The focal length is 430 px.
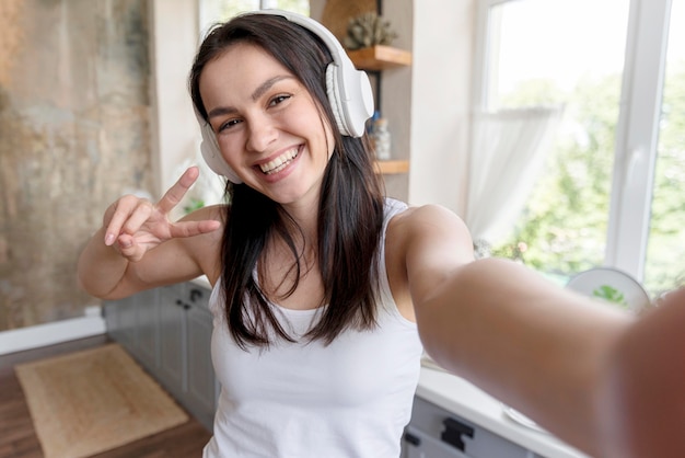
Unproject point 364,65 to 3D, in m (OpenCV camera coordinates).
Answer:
(0.08, -0.61, 1.60)

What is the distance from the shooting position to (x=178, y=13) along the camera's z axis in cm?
331

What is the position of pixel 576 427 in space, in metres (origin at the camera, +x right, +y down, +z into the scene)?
(0.12, 0.10, 0.22)

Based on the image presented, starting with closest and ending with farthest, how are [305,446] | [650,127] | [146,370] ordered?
[305,446] → [650,127] → [146,370]

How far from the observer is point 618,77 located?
1.33 m

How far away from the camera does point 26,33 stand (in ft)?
9.67

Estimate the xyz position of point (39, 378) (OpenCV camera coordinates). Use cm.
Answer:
(-195, 96, 276)

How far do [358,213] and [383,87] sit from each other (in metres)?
1.06

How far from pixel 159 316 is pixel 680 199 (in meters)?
2.60

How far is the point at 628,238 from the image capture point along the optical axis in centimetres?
133

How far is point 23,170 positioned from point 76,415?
1768 millimetres

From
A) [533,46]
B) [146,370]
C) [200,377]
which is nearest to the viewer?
[533,46]

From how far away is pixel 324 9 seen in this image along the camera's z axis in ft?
6.08

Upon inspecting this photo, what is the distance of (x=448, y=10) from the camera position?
1.64 m

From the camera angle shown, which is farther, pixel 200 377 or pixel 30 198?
pixel 30 198

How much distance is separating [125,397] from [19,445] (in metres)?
0.54

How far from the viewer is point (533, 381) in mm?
253

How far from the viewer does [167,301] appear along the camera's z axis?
8.27ft

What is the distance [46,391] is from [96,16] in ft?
8.63

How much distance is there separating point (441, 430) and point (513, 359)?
918 mm

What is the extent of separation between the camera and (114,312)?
3.31m

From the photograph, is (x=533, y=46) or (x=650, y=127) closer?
(x=650, y=127)
